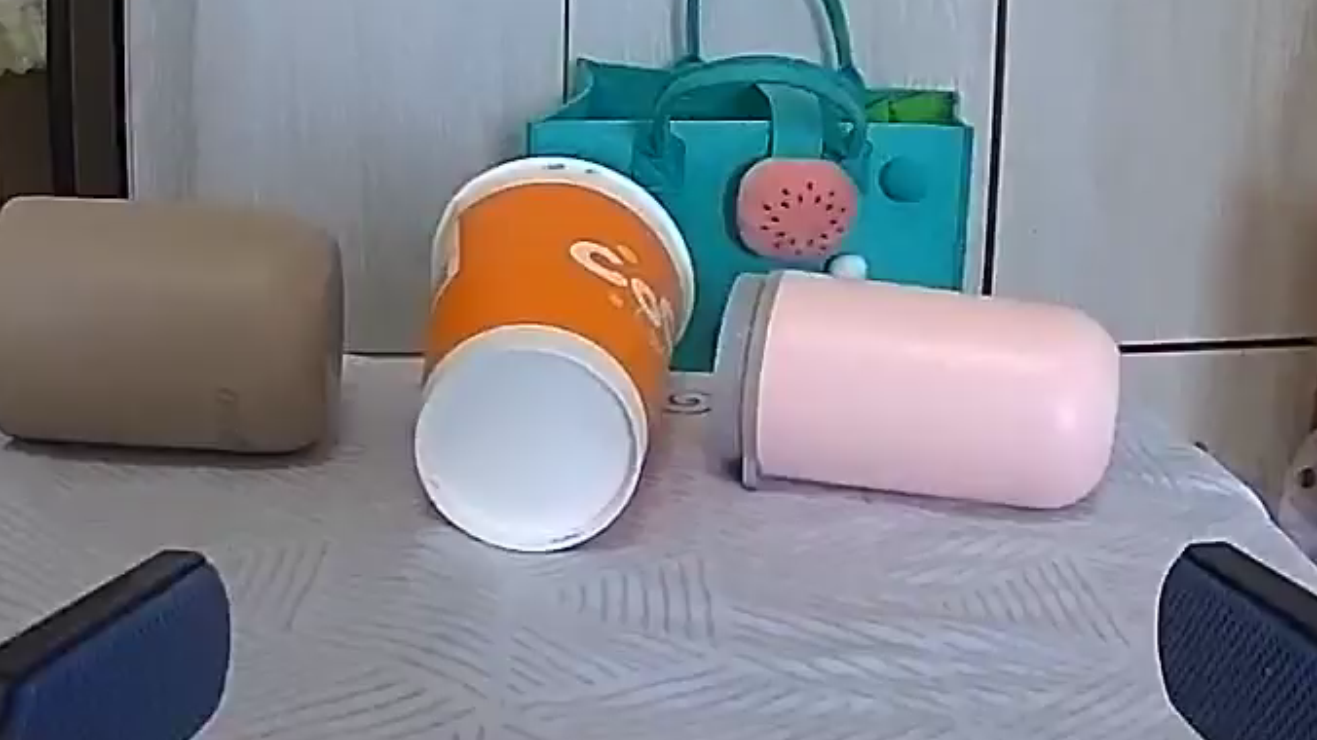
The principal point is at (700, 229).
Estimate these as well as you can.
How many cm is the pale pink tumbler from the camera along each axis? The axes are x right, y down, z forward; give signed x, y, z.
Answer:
[4.2, 4.2, 40.7]
